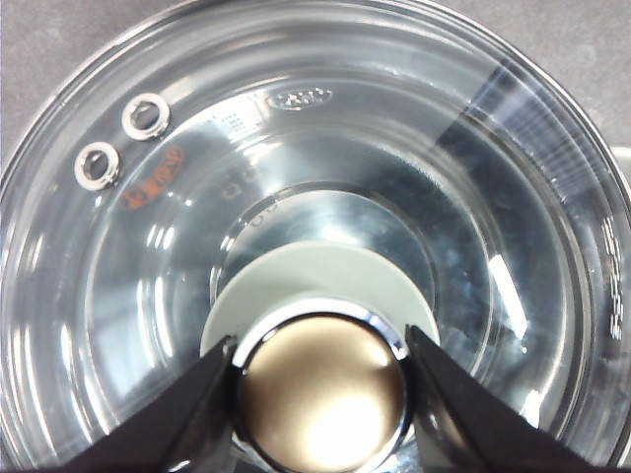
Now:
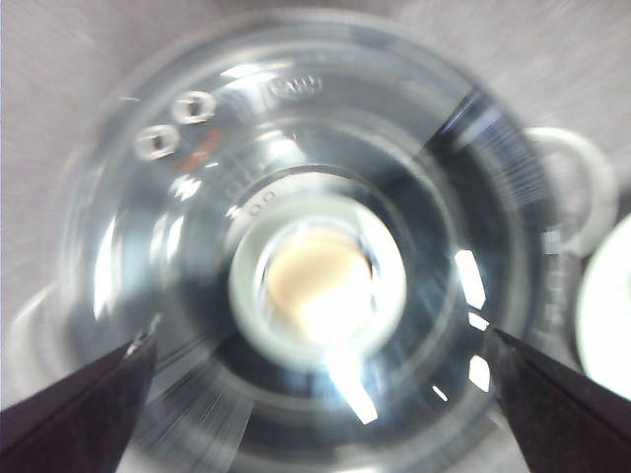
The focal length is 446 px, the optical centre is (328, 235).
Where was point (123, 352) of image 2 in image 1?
on the gripper
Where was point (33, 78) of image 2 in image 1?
out of view
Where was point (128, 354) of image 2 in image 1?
on the gripper
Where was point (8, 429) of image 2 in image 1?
on the gripper
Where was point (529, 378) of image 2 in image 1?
on the gripper
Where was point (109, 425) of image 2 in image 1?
on the gripper
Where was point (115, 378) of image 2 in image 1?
on the gripper
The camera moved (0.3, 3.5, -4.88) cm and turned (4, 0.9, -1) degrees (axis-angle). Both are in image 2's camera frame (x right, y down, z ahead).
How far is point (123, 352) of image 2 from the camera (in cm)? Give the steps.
In image 1: it moves with the camera, so can't triangulate
Depth ≈ 9.2 cm
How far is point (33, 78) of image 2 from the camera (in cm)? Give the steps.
In image 1: out of view, so can't triangulate
Depth ≈ 35.4 cm
